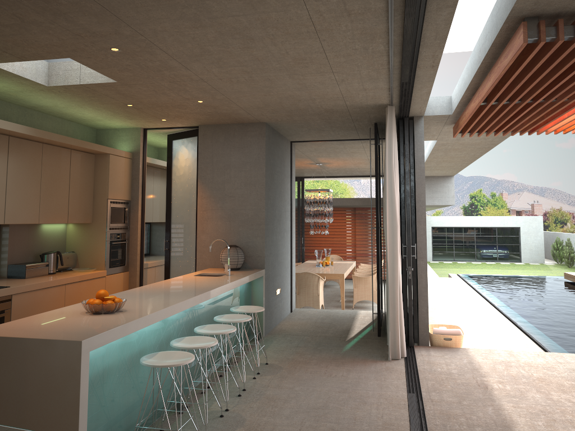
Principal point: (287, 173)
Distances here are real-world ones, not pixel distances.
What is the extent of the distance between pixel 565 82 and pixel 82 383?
449 cm

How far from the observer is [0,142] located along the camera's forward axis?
5.20 metres

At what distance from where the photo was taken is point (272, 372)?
5.16 metres

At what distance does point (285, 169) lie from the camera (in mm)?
8266

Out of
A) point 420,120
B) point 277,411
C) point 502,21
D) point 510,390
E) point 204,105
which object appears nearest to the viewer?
point 502,21

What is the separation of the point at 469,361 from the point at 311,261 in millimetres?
7760

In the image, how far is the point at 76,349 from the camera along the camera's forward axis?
2.81 m

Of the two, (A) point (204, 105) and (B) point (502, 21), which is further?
(A) point (204, 105)

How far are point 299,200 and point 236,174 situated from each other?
9.04 m

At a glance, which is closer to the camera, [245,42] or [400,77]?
[245,42]

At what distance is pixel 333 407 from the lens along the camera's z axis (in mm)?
4202

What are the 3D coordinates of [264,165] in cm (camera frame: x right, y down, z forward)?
(-32, -11, 695)

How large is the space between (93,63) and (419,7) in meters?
2.83

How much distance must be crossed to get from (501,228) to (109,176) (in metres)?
28.1

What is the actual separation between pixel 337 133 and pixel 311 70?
3.46m

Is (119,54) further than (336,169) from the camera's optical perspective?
No

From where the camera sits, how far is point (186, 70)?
15.0 ft

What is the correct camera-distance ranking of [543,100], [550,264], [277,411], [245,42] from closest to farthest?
[245,42]
[277,411]
[543,100]
[550,264]

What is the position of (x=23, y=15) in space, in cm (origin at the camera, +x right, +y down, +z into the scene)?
(-178, -106, 334)

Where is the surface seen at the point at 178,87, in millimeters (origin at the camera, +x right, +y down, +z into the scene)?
(-1127, -899, 5146)

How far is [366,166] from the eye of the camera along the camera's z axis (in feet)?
42.7

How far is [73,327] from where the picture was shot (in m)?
3.16

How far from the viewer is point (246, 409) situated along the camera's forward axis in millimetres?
4156
